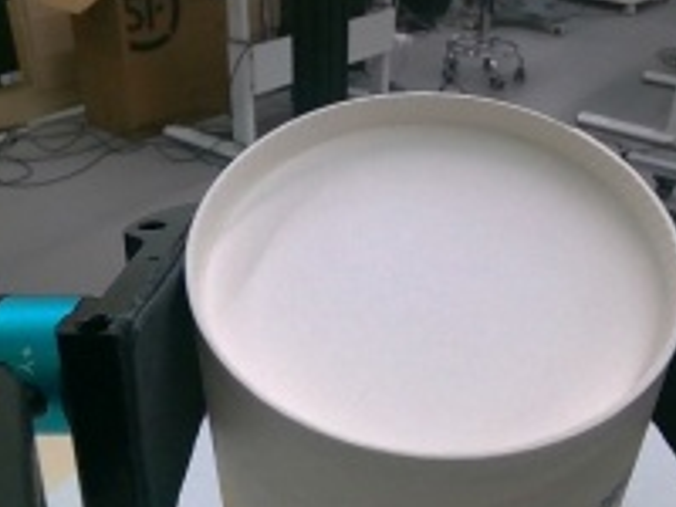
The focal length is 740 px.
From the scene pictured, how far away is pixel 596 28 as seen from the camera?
4.148 m

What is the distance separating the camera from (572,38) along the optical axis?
3930mm

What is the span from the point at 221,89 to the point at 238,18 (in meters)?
0.604

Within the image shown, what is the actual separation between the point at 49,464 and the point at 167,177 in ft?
6.281

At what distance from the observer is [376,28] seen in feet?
8.646

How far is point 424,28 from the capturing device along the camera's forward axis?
3960 mm

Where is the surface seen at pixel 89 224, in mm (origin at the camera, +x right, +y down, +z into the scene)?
(-680, -79, 2028)

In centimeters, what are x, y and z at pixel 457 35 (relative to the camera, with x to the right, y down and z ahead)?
(60.9, -110.4, 369.0)

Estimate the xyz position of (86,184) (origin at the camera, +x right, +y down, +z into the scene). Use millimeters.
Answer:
(-765, -212, 2251)

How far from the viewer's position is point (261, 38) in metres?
2.256

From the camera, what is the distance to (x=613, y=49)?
3.758 metres

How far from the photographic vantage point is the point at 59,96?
2.741m

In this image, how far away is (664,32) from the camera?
4066mm

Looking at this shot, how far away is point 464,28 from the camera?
388.8 cm
